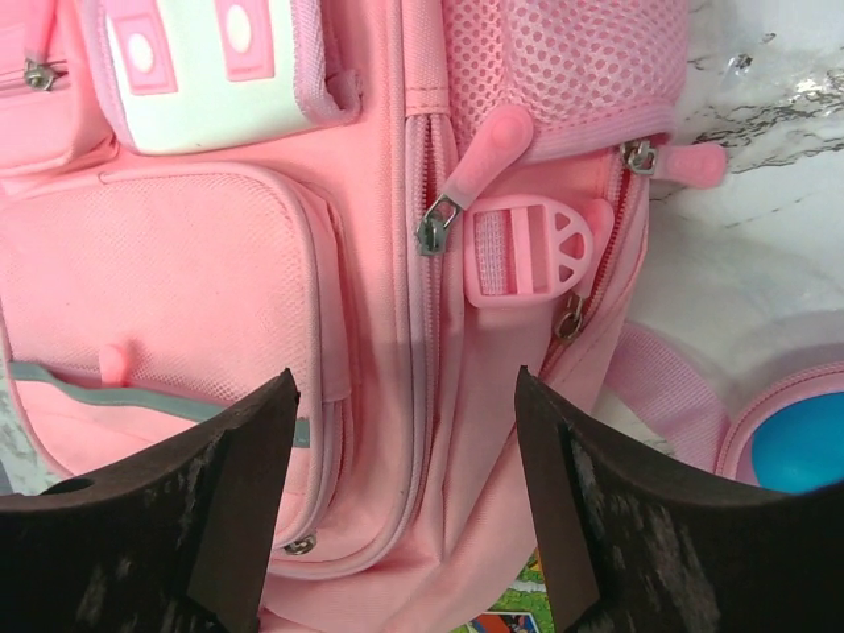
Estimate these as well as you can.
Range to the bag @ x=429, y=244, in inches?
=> About 6 in
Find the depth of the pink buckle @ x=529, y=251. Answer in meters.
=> About 0.16 m
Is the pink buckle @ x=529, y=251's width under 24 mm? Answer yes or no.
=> No
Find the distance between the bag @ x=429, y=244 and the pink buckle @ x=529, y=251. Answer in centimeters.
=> About 3 cm
